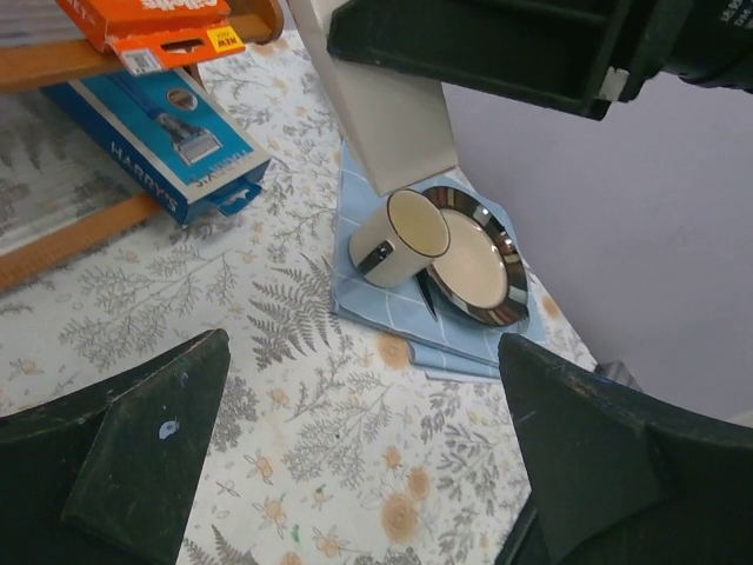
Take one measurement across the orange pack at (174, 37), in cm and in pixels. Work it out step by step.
Real size ≈ 10.2 cm
Opposite edges: (87, 37), (239, 37)
Size in the image = 239 − 87 = 152 px
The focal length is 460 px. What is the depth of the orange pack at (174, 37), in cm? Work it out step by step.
Distance = focal length × real size / size in the image = 460 × 10.2 / 152 = 30.9 cm
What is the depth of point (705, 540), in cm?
6.2
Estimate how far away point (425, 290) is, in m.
0.589
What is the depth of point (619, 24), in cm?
12.0
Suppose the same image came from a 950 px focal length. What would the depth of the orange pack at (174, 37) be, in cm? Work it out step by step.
Distance = focal length × real size / size in the image = 950 × 10.2 / 152 = 63.8 cm
